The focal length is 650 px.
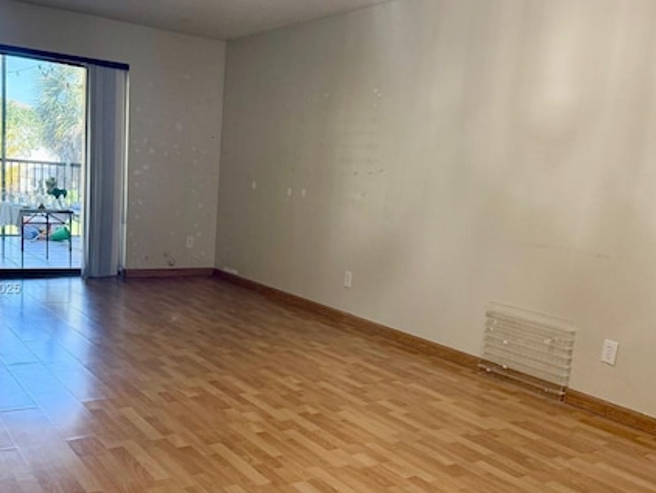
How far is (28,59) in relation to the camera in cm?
596

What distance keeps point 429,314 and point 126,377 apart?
2.06 m

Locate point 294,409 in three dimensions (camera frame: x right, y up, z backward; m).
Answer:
(-0.16, -0.80, -3.15)

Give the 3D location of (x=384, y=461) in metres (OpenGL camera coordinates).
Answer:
(0.23, -0.89, -2.64)

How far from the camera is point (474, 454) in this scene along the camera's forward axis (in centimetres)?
278

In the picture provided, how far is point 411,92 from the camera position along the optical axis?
15.2 feet

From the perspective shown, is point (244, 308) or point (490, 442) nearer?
point (490, 442)

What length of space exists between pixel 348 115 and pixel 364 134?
26 cm

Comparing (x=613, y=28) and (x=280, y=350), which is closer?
(x=613, y=28)

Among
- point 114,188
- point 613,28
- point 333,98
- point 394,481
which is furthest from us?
point 114,188

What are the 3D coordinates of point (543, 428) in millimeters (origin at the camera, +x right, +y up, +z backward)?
(1065, -902, -3186)

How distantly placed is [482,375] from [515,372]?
0.69 feet

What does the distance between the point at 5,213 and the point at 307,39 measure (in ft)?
12.0

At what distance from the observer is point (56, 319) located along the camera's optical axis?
15.0ft

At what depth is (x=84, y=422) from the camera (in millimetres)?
2795

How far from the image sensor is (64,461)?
2404mm

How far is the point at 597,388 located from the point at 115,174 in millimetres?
4733

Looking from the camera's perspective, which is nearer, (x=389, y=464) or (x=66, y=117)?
(x=389, y=464)

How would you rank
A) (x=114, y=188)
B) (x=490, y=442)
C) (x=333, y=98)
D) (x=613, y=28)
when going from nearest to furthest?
(x=490, y=442) < (x=613, y=28) < (x=333, y=98) < (x=114, y=188)

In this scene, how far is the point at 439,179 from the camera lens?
4.41 metres

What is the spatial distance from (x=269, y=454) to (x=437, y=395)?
1.28m

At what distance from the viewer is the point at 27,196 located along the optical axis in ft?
23.2

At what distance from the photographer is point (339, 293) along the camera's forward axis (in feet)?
17.3
